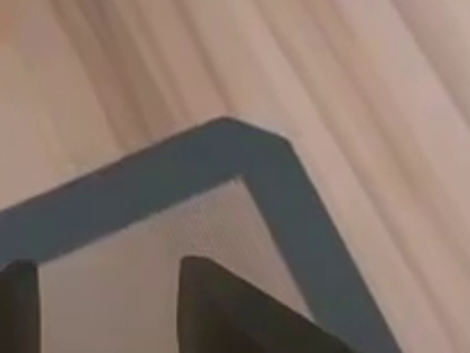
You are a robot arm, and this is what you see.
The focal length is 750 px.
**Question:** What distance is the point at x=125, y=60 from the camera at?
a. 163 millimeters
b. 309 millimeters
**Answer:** b

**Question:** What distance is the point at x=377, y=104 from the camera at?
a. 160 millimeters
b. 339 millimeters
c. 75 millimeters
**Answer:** b

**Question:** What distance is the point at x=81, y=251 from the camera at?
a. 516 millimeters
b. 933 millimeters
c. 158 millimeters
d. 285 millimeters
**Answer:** d

